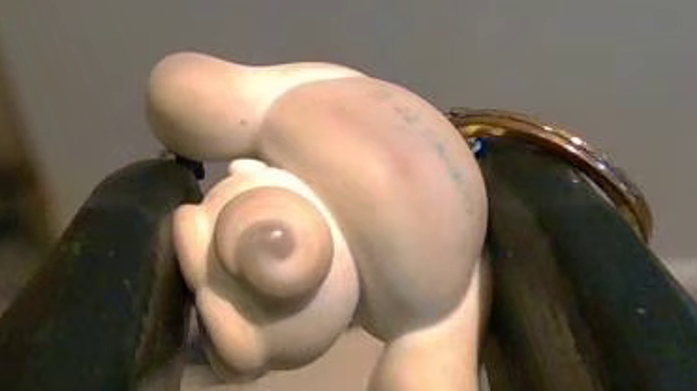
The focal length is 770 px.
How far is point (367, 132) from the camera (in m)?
0.081
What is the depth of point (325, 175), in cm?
8.1
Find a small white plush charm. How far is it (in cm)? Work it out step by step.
Location: (344, 218)
Opposite edges: (183, 267), (485, 267)
Span in the image = 485 - 183 = 302 px
Actual span ≈ 3.3 cm
Depth = focal length × actual span / span in the image = 770 × 3.3 / 302 = 8.4 cm
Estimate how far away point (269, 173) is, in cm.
8.4
